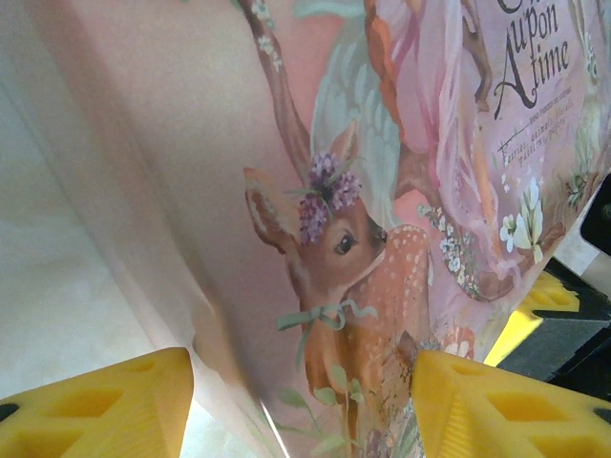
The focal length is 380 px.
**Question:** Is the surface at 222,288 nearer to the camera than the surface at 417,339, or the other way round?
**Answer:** The surface at 222,288.

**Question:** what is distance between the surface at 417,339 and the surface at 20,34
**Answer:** About 13.8 centimeters.

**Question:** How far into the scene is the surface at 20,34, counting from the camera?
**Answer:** About 10.6 centimeters.

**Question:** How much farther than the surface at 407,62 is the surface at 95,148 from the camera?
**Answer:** About 3.1 centimeters.

